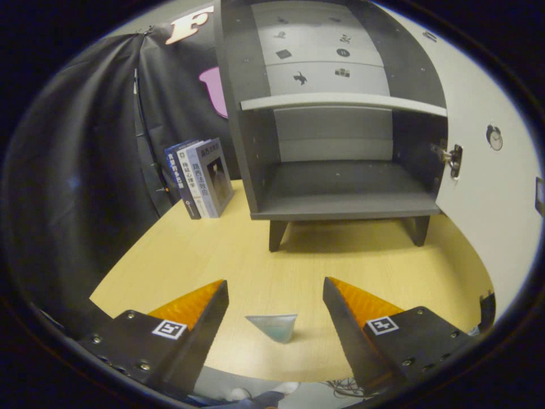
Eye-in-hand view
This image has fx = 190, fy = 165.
Between the spot at pixel 118,241 and the pale shelf at 342,102, the distance is one hundred three centimetres.
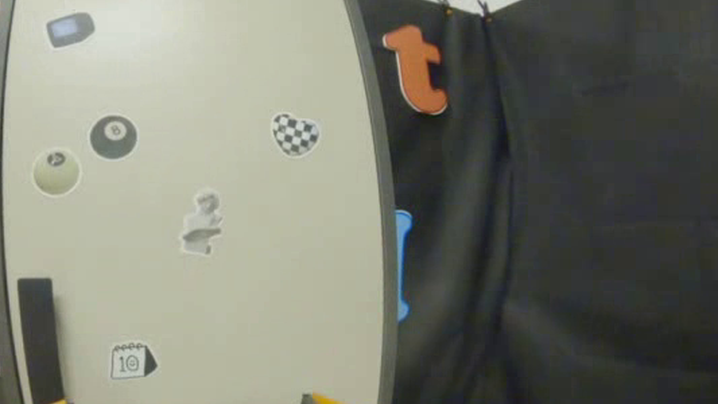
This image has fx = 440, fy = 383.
Between the dark vertical handle at 39,340 and the tall cabinet at 197,270, the distance is fifteen centimetres.
